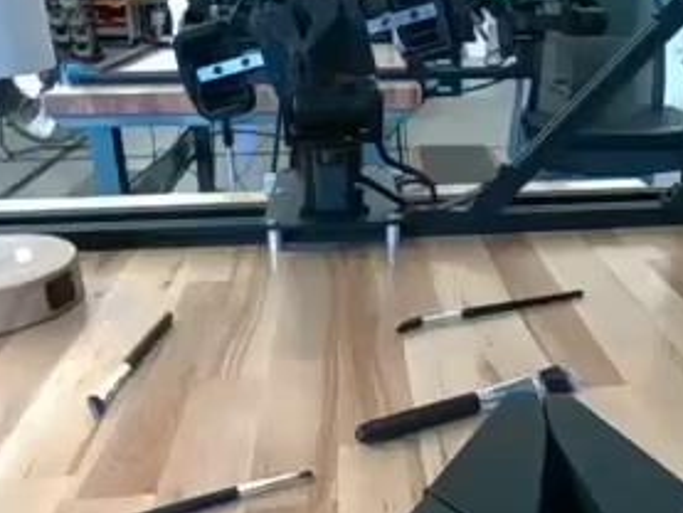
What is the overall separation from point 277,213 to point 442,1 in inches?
10.65

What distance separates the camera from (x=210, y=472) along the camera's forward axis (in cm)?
41.7

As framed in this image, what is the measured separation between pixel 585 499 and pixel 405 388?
0.41 meters

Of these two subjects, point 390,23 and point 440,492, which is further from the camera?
point 390,23

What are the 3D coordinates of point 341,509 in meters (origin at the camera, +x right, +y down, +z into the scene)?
(0.001, 0.120, 0.377)

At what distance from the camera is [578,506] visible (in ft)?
0.26

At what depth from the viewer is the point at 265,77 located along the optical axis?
1.937 feet

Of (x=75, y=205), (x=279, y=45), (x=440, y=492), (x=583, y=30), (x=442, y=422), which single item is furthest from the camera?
(x=583, y=30)

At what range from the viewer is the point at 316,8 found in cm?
55.4

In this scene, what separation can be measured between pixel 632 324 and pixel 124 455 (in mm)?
342

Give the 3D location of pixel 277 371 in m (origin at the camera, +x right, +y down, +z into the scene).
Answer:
(-0.039, 0.073, 0.515)

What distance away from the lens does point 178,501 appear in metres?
0.40

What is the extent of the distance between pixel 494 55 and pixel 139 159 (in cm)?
109.8

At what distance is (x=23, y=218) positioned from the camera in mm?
809

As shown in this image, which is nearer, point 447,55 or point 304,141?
point 447,55

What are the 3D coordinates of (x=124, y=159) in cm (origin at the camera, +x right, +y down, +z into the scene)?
(-50.7, -23.0, 204.3)

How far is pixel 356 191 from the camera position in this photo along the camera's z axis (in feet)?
2.47

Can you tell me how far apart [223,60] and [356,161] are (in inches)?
7.63

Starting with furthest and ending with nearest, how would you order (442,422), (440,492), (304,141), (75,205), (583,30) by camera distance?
(583,30), (75,205), (304,141), (442,422), (440,492)

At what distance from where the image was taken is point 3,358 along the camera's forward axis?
563 millimetres

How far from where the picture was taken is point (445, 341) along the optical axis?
541 mm

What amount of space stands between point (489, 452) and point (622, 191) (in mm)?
779

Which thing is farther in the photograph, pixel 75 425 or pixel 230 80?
pixel 230 80
